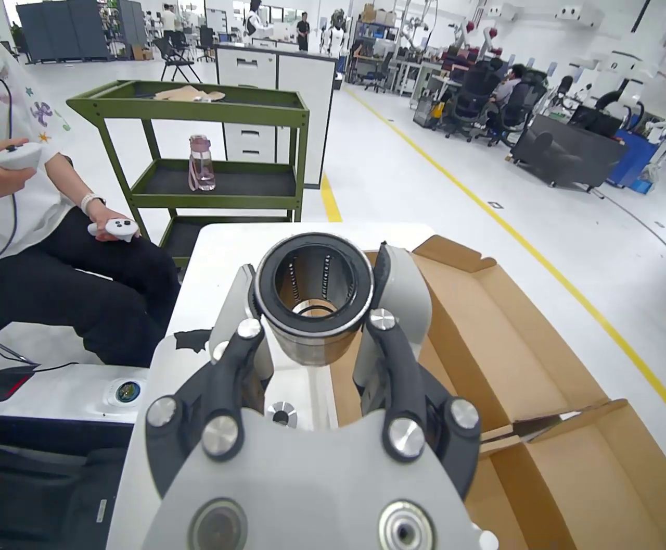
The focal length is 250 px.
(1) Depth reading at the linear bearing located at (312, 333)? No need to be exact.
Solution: 94 mm
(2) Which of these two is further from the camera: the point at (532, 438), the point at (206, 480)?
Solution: the point at (532, 438)
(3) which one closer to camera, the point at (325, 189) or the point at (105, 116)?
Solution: the point at (105, 116)
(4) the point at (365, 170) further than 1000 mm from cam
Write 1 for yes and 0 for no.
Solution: 1
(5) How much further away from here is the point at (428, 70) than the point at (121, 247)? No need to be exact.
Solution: 2981 mm
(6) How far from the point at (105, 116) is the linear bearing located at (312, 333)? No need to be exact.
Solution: 984 mm
